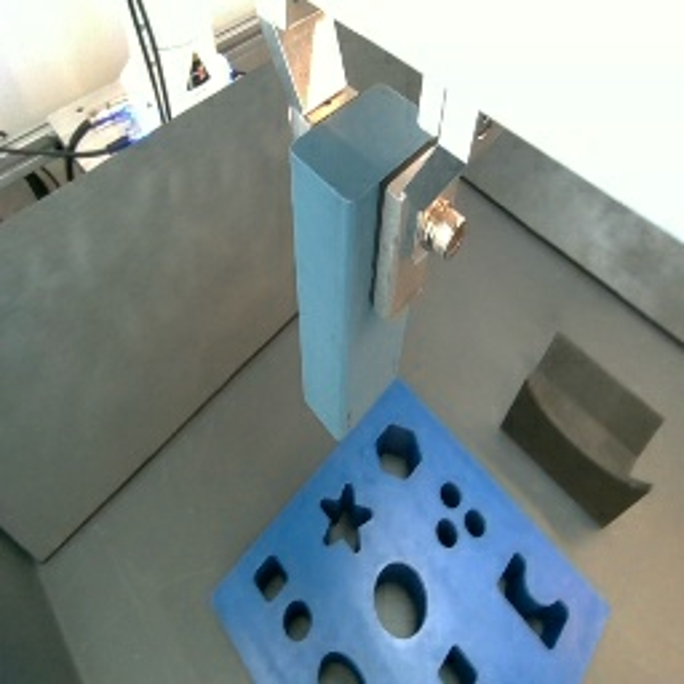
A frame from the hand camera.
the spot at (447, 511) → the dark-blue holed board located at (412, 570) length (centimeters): 4.9
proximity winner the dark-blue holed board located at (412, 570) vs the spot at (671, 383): dark-blue holed board located at (412, 570)
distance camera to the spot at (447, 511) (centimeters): 36.2
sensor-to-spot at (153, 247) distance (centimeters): 41.9
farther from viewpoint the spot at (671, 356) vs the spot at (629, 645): spot at (671, 356)
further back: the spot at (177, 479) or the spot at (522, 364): spot at (522, 364)
